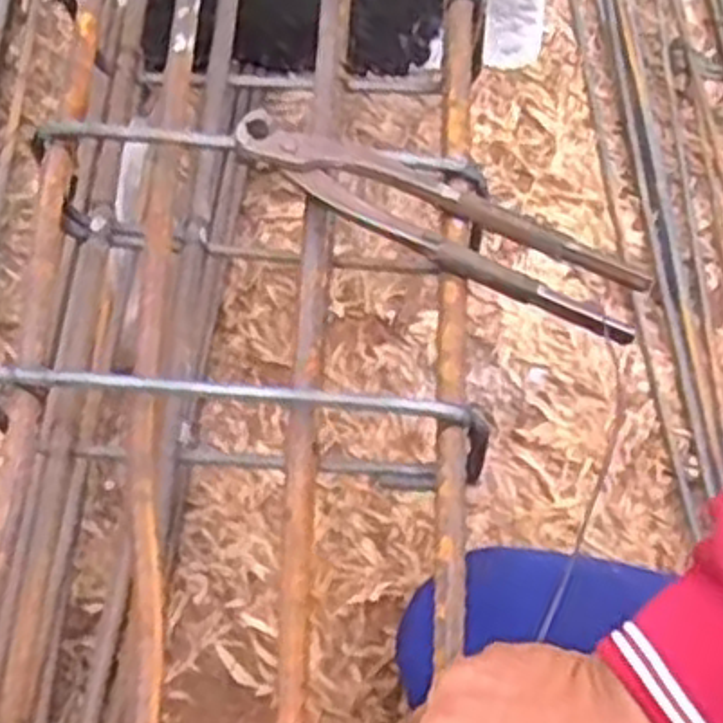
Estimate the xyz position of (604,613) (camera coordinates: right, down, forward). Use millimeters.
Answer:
(146, 151, 664)

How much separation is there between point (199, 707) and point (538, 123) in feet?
1.723

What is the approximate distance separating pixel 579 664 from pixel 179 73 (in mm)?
423

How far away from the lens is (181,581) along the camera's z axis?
816mm

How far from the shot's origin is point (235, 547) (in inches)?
32.26

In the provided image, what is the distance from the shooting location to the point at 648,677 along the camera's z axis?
1.201ft

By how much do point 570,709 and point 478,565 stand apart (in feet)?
1.022

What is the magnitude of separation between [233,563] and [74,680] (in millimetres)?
133

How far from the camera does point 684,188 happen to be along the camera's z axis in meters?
0.917

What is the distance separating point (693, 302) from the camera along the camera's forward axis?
0.871m

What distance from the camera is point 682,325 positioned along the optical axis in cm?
86.2

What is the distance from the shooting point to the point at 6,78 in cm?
98.0

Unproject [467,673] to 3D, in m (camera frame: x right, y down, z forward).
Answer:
(0.038, 0.109, 0.392)

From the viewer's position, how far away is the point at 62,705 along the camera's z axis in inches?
31.21

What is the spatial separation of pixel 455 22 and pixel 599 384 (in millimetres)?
321

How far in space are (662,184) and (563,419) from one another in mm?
237

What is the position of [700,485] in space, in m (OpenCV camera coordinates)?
(0.248, 0.091, 0.804)

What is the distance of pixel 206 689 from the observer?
793mm
